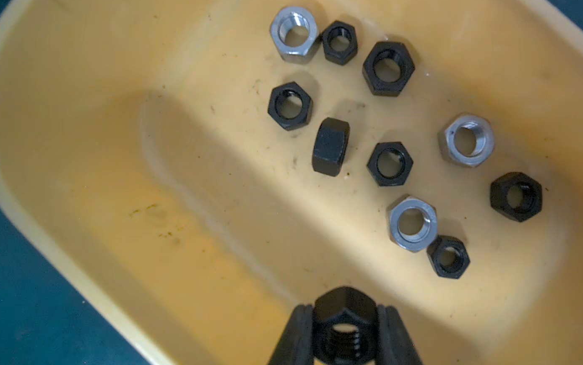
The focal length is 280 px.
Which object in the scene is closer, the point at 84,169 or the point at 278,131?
the point at 84,169

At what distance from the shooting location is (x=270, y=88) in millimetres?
157

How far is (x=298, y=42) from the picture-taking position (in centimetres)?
15.2

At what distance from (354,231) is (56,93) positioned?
0.139 metres

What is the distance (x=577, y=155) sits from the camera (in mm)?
106

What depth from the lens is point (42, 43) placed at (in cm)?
11.4

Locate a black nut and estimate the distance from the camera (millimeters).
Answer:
(344, 330), 90 millimeters

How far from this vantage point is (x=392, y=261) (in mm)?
146

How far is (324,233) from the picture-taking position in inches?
6.03

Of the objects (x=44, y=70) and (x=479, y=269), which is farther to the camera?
(x=479, y=269)

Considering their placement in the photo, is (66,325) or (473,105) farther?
(66,325)

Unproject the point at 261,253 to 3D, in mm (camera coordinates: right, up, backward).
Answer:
(-14, -34, -158)

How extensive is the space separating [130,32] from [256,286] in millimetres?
125

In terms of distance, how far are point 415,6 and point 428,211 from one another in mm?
89

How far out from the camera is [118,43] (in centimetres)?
13.5

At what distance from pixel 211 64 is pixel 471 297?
7.20 inches

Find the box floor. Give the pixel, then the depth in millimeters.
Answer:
[154,161], 164 millimeters

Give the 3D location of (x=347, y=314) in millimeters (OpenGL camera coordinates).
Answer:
(17, -36, -85)

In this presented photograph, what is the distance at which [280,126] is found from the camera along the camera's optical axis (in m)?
0.145
